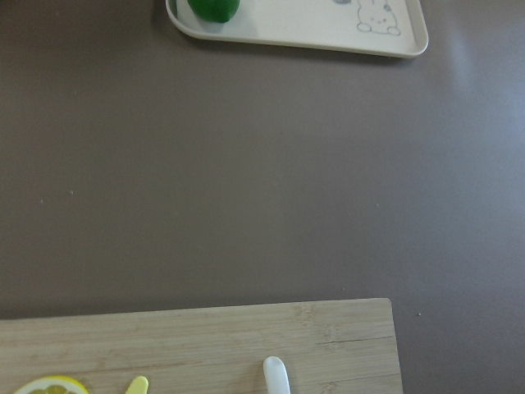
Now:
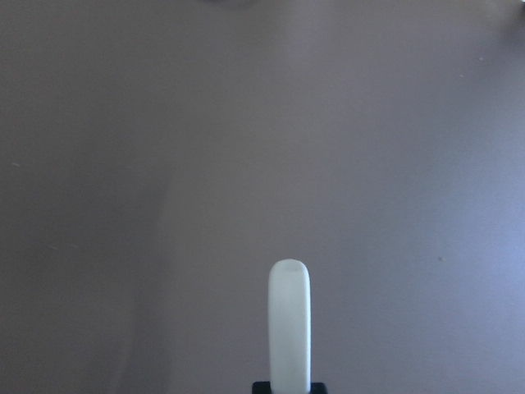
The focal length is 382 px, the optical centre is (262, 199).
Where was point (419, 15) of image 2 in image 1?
[511, 15]
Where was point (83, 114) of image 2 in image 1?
[380, 165]
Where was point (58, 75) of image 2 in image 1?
[359, 147]
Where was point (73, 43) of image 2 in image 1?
[355, 124]
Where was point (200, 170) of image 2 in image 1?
[445, 176]
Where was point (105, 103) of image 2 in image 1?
[386, 154]
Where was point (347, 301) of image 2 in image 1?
out of view
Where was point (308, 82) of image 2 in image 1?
[472, 96]
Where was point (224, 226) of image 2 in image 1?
[469, 206]
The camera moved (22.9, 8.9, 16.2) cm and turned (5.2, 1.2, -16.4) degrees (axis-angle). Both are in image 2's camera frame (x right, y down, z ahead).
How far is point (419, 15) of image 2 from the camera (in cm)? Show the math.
In image 1: (511, 15)
Lens distortion: small
Corrected for the turn = (511, 15) rotated by (-5.2, -1.2, 16.4) degrees = (528, 130)
Parallax in y = 130 - 15 = 115 px
Pixels from centre = 130 - 199 = -69 px
Depth = (focal length * move down - pixels from centre * move ahead) / parallax = (382 * 8.9 - (-69) * 16.2) / 115 = (3399.8 - (-1117.8)) / 115 = 4517.6 / 115 = 39.3 cm
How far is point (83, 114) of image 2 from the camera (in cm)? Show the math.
In image 1: (380, 165)
Lens distortion: small
Corrected for the turn = (380, 165) rotated by (-5.2, -1.2, 16.4) degrees = (371, 233)
Parallax in x = 371 - 83 = 288 px
Pixels from centre = 371 - 262 = 109 px
Depth = (focal length * move right - pixels from centre * move ahead) / parallax = (382 * 22.9 - 109 * 16.2) / 288 = (8747.8 - 1765.8) / 288 = 6982 / 288 = 24.2 cm
